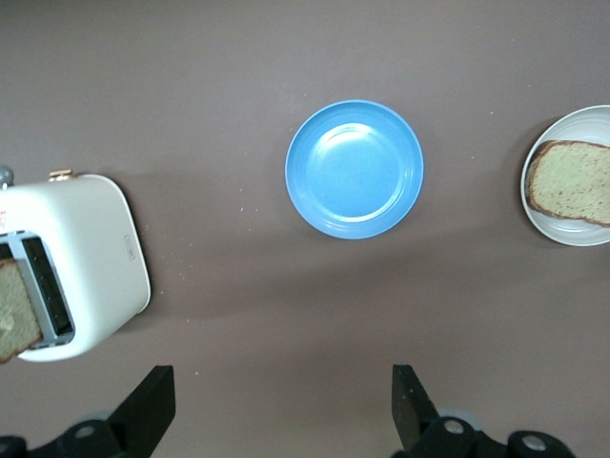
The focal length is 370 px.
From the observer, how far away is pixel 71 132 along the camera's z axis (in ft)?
1.84

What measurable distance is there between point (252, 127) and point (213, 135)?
0.194 feet

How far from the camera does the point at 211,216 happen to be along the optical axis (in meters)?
0.58

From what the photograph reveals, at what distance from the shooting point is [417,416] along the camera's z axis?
114 mm

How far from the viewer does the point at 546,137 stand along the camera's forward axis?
0.52 metres

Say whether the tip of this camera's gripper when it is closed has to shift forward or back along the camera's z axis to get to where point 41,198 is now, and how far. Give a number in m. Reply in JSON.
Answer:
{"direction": "forward", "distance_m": 0.262}

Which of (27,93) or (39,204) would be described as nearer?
(39,204)

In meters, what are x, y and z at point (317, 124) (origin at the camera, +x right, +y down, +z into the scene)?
(0.014, -0.155, 0.528)

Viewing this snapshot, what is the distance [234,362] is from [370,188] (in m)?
0.37

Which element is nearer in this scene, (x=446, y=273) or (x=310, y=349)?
(x=446, y=273)

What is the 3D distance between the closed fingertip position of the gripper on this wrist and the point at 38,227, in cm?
40.7

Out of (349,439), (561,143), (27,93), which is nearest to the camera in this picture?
(561,143)

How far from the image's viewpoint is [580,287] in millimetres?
577

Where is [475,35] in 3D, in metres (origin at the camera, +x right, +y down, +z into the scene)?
(0.231, -0.273, 0.507)

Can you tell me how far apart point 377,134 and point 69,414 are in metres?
0.74

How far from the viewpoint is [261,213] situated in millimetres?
576

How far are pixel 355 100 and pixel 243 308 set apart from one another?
36.8cm

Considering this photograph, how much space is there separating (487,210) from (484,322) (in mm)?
185

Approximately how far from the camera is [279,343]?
2.046 ft

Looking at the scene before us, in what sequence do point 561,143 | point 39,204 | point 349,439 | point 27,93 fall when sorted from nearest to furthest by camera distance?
point 39,204 → point 561,143 → point 27,93 → point 349,439

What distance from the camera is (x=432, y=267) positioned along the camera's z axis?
1.909 feet

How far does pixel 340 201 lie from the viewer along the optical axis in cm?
56.0

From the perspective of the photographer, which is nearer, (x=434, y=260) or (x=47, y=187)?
(x=47, y=187)

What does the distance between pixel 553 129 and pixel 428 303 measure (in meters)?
0.31

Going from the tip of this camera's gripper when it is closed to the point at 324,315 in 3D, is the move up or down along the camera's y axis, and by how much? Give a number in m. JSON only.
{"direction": "down", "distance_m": 0.073}

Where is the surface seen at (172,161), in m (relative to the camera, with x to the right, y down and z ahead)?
(-0.207, -0.109, 0.565)

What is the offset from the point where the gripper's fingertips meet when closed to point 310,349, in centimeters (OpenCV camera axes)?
(1.4, 13.4, 45.9)
